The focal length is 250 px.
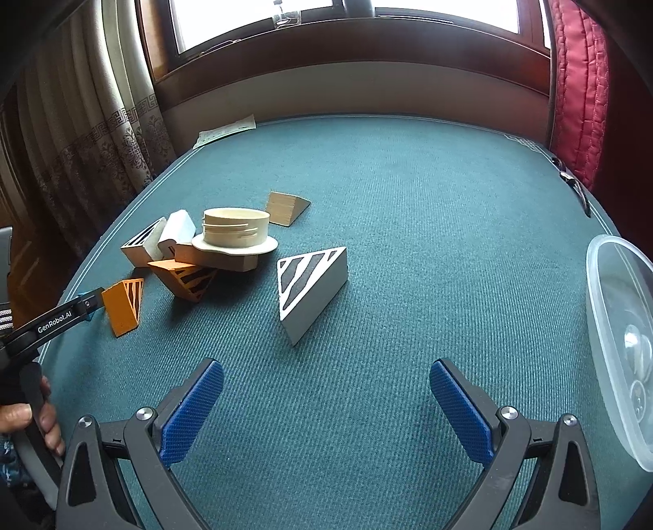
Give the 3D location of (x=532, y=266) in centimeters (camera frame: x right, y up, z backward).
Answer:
(16.5, 1.6, -15.3)

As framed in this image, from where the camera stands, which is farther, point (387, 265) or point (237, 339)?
point (387, 265)

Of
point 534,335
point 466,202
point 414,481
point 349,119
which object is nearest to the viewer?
point 414,481

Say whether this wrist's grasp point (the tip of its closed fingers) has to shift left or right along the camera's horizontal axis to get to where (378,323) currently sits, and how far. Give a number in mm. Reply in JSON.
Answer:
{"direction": "right", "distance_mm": 29}

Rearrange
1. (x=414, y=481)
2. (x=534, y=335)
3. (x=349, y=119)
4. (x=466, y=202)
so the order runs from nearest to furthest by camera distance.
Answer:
1. (x=414, y=481)
2. (x=534, y=335)
3. (x=466, y=202)
4. (x=349, y=119)

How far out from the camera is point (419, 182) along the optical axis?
234mm

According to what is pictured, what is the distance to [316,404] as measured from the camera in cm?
11.9

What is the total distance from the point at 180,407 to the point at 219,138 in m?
0.542

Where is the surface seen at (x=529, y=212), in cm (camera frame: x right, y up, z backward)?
(21.2, 7.8, -19.3)

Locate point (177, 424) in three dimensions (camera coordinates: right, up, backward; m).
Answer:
(-0.052, -0.048, -0.066)

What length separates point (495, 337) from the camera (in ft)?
0.413

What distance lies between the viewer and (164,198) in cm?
29.8

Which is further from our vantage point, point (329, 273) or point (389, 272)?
point (389, 272)

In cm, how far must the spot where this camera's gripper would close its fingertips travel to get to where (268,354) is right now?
3.8

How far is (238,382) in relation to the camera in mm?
130

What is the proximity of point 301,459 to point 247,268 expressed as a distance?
0.407ft

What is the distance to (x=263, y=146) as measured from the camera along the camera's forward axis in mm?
353

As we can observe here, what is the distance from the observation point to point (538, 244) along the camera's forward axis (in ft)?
0.544

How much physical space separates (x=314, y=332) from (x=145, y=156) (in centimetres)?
78.2

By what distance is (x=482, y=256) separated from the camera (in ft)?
0.542

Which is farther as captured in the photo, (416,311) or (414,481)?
(416,311)

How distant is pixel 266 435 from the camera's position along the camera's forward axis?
11.1 cm

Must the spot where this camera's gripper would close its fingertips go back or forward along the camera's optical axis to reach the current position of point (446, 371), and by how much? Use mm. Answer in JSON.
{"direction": "back", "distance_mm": 35}

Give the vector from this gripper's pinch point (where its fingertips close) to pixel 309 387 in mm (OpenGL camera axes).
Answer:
(-11, -17, 4)

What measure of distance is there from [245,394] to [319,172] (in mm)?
239

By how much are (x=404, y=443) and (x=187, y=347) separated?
144 mm

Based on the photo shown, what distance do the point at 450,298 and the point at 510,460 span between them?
11.6 cm
